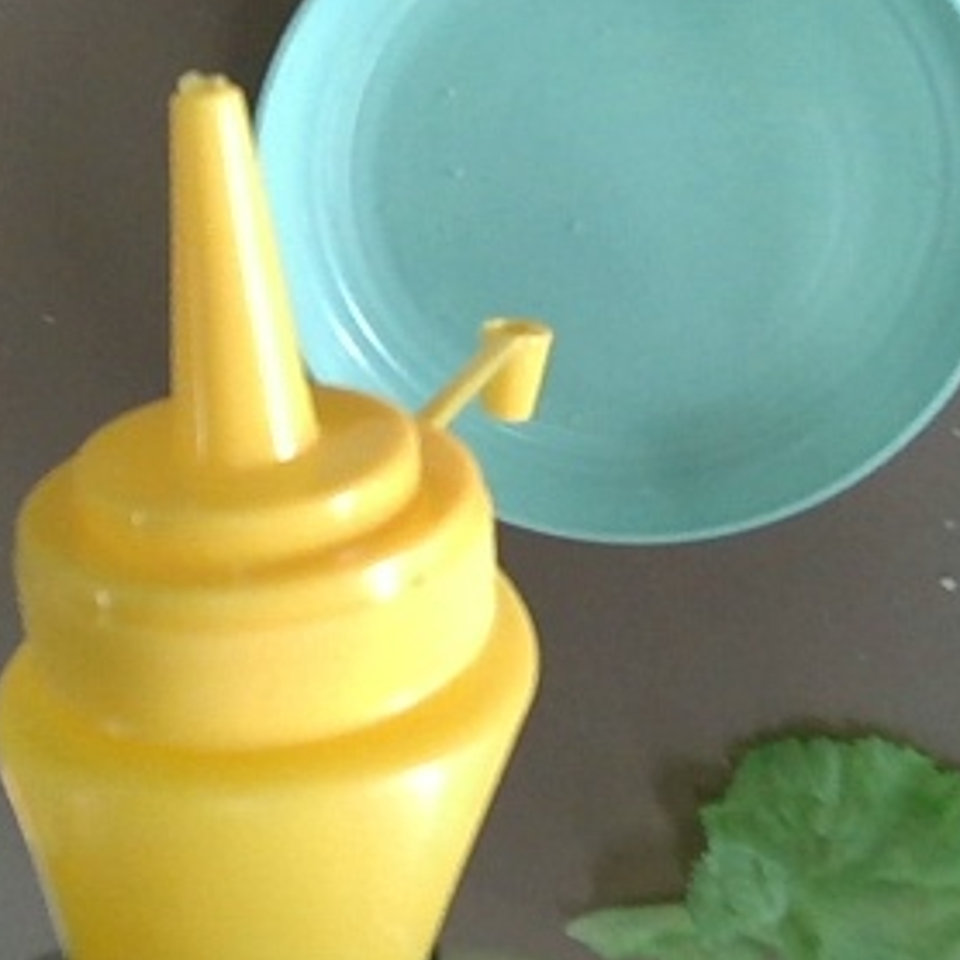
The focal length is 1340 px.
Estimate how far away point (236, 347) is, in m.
0.10
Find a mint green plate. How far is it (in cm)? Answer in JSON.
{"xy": [644, 91], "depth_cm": 34.7}
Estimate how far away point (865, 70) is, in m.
0.33
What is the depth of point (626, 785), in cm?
49.2
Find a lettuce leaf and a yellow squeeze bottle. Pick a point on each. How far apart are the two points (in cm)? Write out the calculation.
Lettuce leaf: at (851, 861), depth: about 47.8 cm
Yellow squeeze bottle: at (267, 685), depth: about 9.4 cm
Difference across the image: about 21.6 cm
Depth difference = 47.8 - 9.4 = 38.4 cm
Distance = sqrt(difference across the image^2 + depth difference^2) = sqrt(21.6^2 + 38.4^2) = 44.1 cm
